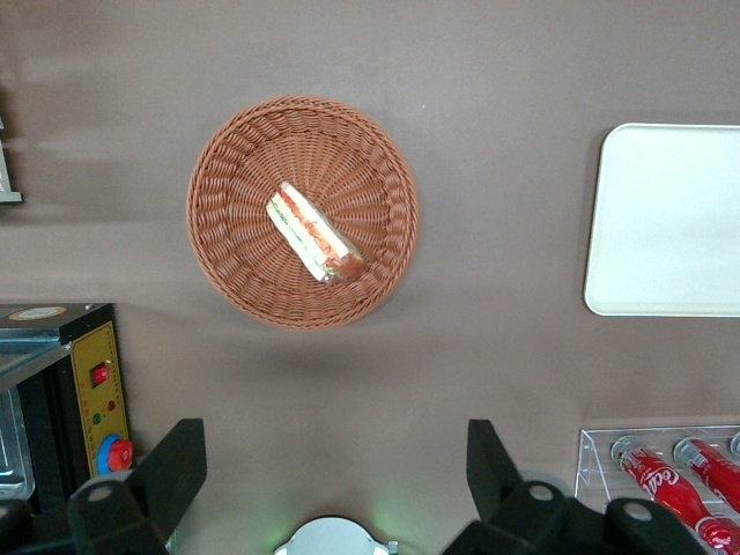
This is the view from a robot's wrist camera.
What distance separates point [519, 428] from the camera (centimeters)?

Approximately 69.2 centimeters.

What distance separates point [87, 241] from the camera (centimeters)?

Approximately 62.1 centimeters.

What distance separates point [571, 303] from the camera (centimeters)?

Approximately 65.1 centimeters.

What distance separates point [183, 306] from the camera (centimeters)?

Approximately 64.3 centimeters.

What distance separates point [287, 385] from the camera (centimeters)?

Approximately 67.1 centimeters.

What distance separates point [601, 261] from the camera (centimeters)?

Approximately 63.4 centimeters.

